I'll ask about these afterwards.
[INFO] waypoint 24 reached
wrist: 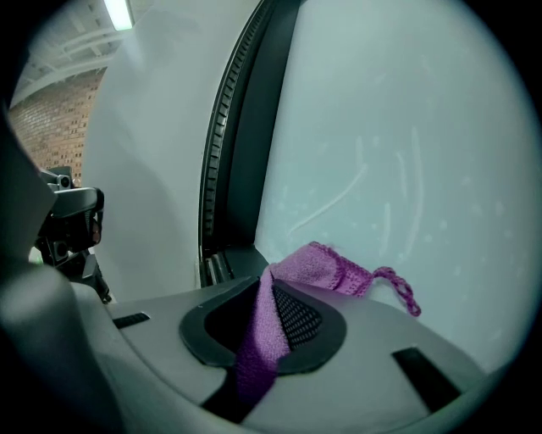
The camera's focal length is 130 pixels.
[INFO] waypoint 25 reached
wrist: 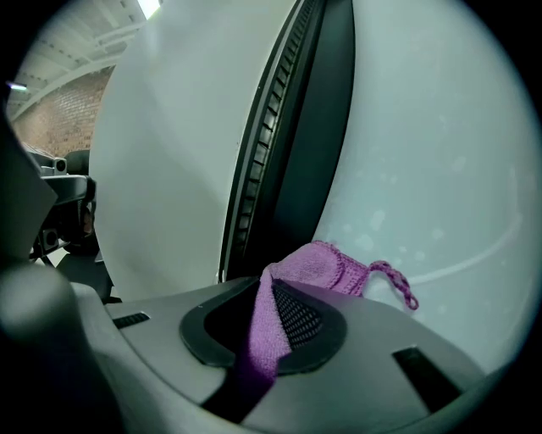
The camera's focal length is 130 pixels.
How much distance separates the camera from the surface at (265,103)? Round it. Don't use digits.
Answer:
eight centimetres
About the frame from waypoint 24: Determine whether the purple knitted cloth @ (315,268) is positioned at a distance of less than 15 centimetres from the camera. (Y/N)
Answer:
Y
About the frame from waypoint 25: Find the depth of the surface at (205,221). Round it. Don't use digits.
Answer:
twenty centimetres
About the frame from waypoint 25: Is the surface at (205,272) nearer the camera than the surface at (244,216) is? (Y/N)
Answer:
N
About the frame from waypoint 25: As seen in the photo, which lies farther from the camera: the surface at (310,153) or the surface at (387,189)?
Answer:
the surface at (310,153)
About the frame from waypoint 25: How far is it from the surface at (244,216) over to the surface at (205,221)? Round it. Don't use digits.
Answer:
twelve centimetres
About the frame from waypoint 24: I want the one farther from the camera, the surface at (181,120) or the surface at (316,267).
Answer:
the surface at (181,120)
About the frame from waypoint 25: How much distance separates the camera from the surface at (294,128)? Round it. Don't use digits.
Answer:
ten centimetres
